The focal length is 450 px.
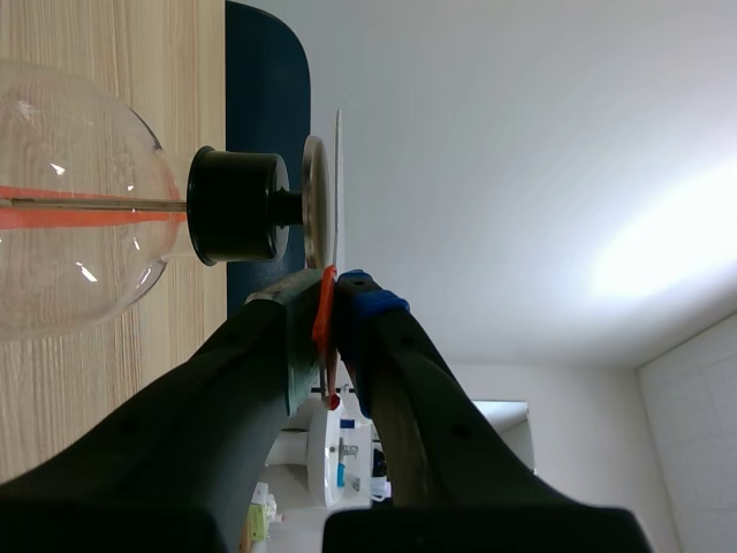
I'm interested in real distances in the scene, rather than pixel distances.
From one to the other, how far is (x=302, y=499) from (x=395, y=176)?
5.388 ft

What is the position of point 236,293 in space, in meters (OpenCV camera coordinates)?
(-0.172, 0.024, 0.559)

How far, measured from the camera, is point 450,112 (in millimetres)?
1100

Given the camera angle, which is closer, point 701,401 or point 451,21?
point 451,21

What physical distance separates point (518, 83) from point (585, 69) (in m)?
0.144

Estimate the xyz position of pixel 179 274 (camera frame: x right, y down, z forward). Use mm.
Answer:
(-170, 1, 388)

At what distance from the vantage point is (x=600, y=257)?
1.579 metres

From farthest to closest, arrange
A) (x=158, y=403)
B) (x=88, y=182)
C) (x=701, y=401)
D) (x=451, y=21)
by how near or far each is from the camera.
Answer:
(x=701, y=401)
(x=451, y=21)
(x=88, y=182)
(x=158, y=403)

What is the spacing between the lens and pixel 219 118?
0.478m

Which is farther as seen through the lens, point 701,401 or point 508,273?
point 701,401

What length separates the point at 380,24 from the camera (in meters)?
0.926

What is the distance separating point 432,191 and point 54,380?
1187mm

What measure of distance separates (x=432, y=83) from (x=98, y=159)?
1015mm

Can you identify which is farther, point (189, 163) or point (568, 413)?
point (568, 413)

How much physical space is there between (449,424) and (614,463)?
2708 mm

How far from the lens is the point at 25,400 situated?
0.219 metres

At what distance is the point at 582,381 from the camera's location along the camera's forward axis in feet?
8.144

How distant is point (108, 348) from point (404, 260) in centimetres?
139.2

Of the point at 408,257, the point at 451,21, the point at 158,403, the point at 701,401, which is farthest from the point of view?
the point at 701,401

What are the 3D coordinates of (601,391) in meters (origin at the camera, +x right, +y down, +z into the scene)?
(1.245, 0.646, 2.456)

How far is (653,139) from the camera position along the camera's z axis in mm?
1140

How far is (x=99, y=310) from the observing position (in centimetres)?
15.1

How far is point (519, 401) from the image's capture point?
2.452m
